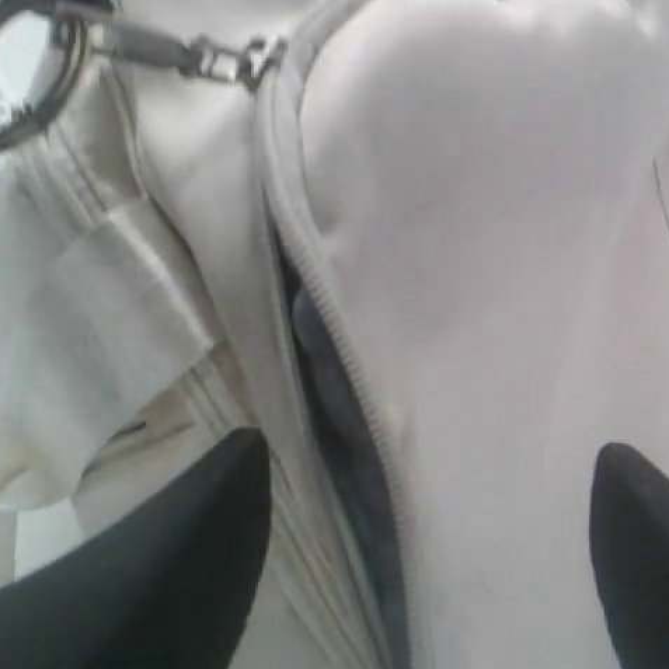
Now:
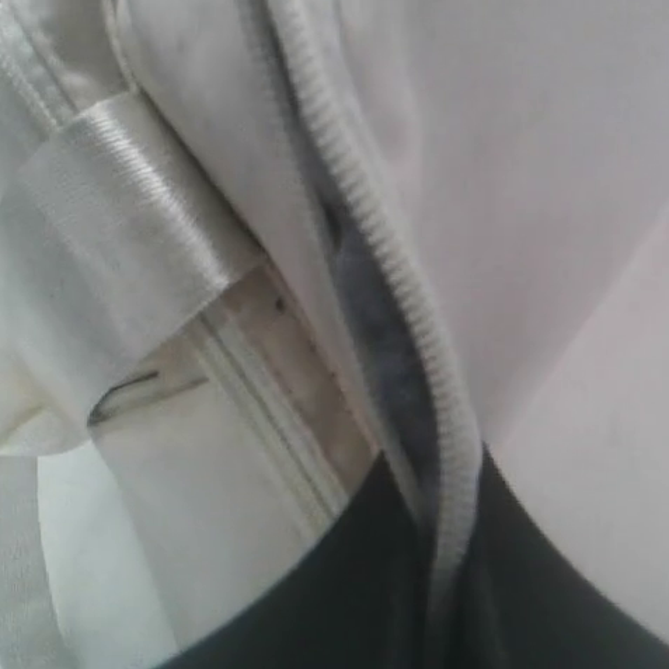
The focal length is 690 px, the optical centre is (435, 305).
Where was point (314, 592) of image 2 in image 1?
on the gripper
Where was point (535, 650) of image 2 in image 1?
on the gripper
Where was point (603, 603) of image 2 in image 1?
on the gripper
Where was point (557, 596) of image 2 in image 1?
on the gripper
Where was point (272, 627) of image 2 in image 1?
on the gripper
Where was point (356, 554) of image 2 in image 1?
on the gripper
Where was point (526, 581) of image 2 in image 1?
on the gripper
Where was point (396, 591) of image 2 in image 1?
on the gripper
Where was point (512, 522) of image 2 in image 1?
on the gripper
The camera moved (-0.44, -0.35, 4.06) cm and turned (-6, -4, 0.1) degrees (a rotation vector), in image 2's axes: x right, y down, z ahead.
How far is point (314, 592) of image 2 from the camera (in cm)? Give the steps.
Same point in image 1: it moves with the camera, so can't triangulate
Depth by eye: about 7.1 cm
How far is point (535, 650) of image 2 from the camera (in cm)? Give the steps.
Same point in image 1: it moves with the camera, so can't triangulate
Depth by eye: about 6.2 cm
